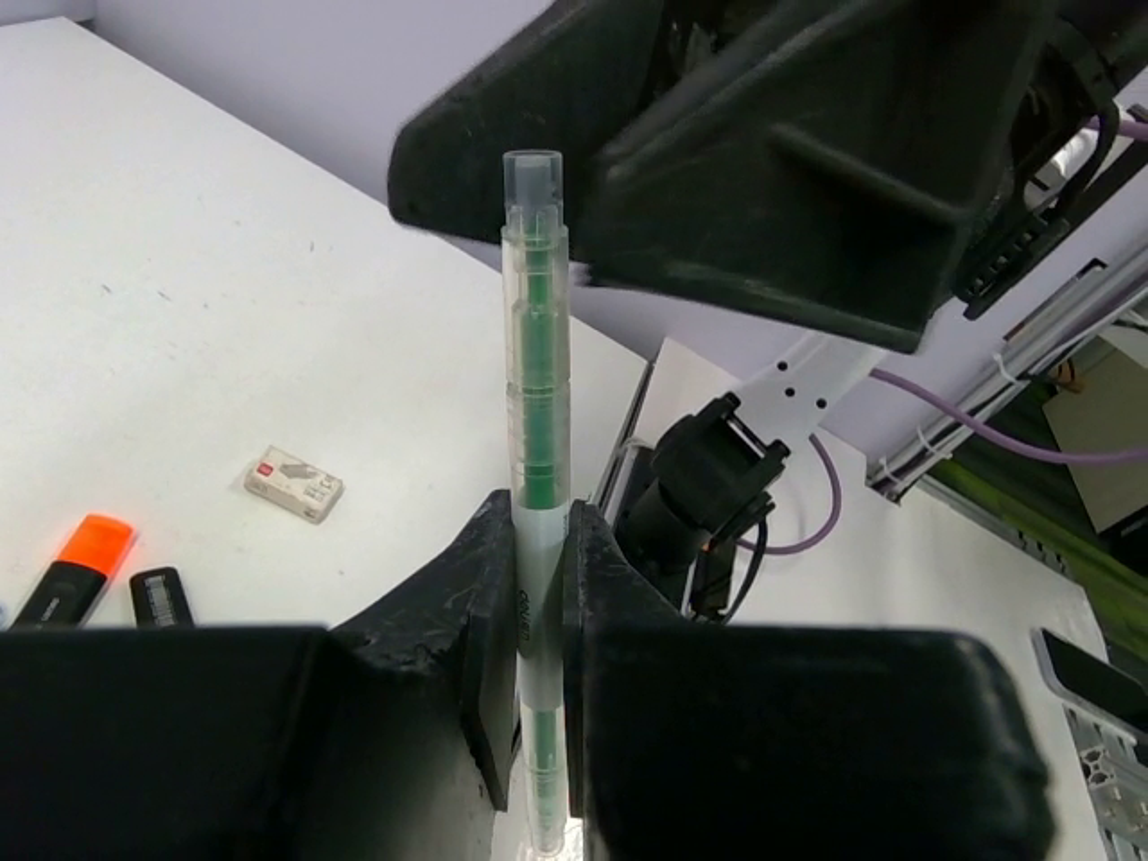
farther from camera: the orange-capped highlighter or the eraser @ (284,479)?
The eraser is further.
Hey, how wide's the eraser @ (284,479)?
I'd say 0.033 metres.
Looking at this picture, how long is the eraser @ (284,479)?
Roughly 0.055 metres.
